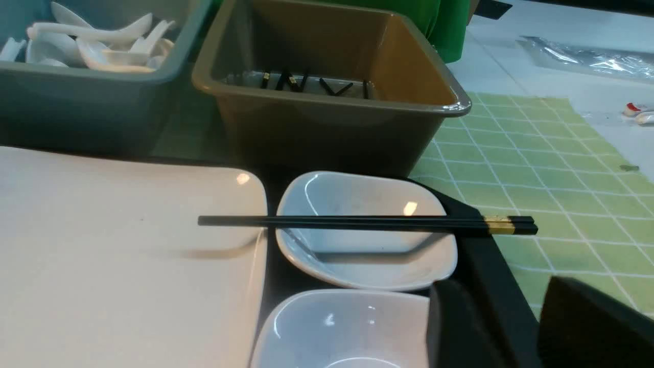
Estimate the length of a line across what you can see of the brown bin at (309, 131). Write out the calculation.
Physical size ≈ 22.5 cm
Opposite edges: (192, 75), (470, 100)
Size in pixels = √((470 - 192)² + (100 - 75)²) = 279 px
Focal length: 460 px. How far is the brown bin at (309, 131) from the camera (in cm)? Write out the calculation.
Distance from the camera = focal length × physical size / size in pixels = 460 × 22.5 / 279 = 37.1 cm
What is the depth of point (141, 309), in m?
0.279
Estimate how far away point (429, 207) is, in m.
0.352
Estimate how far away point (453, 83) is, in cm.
40.6
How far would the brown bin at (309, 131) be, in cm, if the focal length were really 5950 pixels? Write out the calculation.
Distance from the camera = focal length × physical size / size in pixels = 5950 × 22.5 / 279 = 479.8 cm
